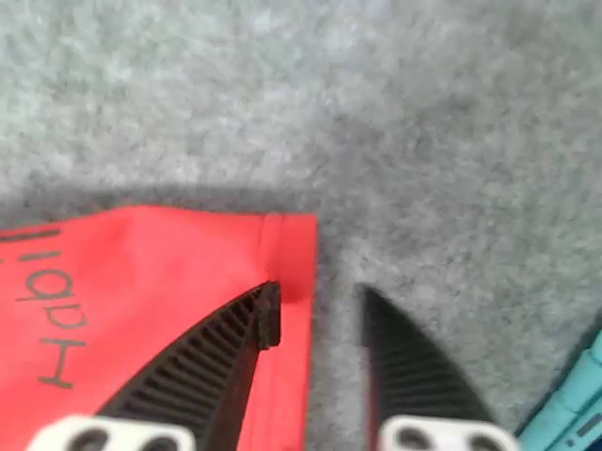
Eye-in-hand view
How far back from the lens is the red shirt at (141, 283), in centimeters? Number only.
13.7
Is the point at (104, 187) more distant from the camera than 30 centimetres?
No
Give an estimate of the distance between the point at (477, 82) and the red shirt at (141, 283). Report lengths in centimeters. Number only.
12.2
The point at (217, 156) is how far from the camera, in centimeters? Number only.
13.6
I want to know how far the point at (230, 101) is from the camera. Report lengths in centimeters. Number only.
13.1
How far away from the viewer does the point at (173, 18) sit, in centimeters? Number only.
12.4
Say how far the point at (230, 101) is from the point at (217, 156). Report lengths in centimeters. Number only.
1.8
